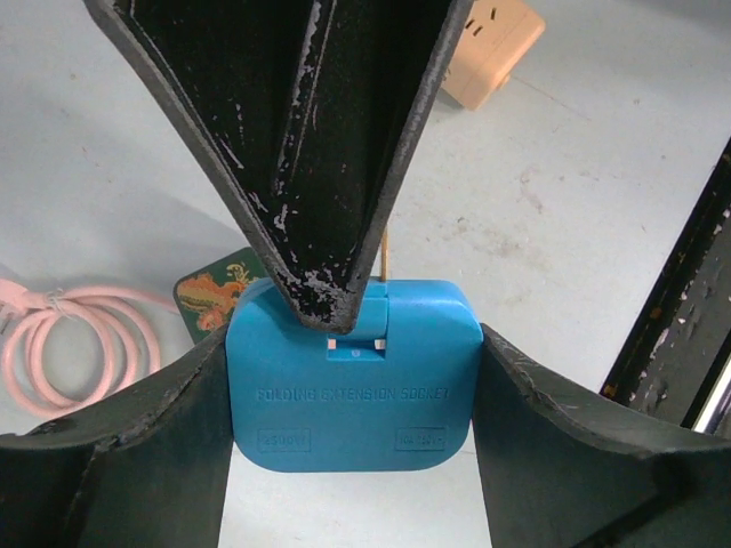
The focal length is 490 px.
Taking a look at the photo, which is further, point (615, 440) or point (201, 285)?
point (201, 285)

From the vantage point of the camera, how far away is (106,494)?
0.064m

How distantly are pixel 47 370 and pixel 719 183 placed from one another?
1.672 feet

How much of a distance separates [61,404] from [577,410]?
380 millimetres

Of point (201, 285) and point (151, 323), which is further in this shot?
point (151, 323)

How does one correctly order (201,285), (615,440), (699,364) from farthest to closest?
(699,364) → (201,285) → (615,440)

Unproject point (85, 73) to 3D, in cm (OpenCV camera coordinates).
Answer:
(-21.3, -15.3, 37.1)

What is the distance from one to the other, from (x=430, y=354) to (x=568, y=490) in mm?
55

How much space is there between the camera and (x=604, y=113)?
14.04 inches

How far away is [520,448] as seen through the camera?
9.5 cm

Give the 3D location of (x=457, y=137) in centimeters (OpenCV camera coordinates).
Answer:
(6.7, -10.0, 35.9)

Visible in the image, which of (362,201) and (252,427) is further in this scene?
(252,427)

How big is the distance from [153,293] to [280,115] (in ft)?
0.984

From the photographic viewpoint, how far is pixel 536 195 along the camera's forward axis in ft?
1.165

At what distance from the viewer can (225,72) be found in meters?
0.090

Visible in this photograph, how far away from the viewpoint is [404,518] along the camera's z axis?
0.347 m

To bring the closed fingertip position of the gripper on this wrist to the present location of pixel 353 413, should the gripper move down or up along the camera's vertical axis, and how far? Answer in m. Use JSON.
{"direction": "down", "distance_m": 0.018}

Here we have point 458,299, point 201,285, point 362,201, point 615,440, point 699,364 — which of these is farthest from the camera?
point 699,364

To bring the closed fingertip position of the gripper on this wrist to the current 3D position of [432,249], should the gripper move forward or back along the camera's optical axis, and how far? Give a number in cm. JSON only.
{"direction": "forward", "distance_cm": 20.6}

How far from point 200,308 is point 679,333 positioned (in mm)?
323

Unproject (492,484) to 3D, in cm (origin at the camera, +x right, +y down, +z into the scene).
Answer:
(3.0, 4.9, 11.4)

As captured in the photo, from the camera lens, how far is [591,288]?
351 millimetres

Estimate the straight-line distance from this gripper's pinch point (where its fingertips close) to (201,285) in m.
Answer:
0.151

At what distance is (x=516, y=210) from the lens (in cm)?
35.5

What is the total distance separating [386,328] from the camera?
0.122 meters

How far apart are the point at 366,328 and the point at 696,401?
0.329 meters

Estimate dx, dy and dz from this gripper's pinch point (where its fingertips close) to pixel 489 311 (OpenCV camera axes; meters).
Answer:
(0.091, 0.009, 0.203)
